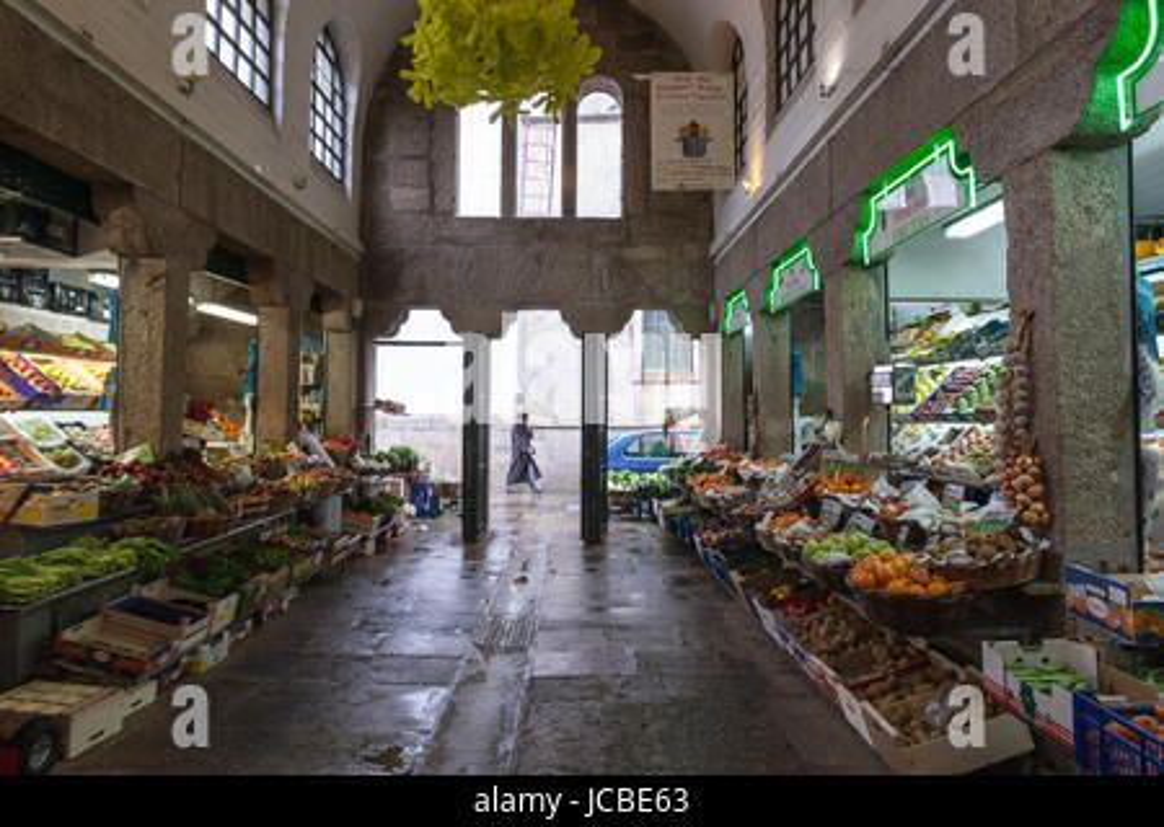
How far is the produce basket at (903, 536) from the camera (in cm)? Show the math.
Edges: (879, 532), (928, 537)
Actual size ≈ 31.5 cm
Apparent size = √((928 - 879)² + (537 - 532)²) = 49 px
Focal length ≈ 690 px
Distance = focal length · actual size / apparent size = 690 · 31.5 / 49 = 443.6 cm
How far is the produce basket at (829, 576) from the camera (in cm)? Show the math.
Edges: (801, 565), (850, 566)
Actual size ≈ 30.3 cm
Apparent size = √((850 - 801)² + (566 - 565)²) = 49 px
Distance = focal length · actual size / apparent size = 690 · 30.3 / 49 = 426.7 cm
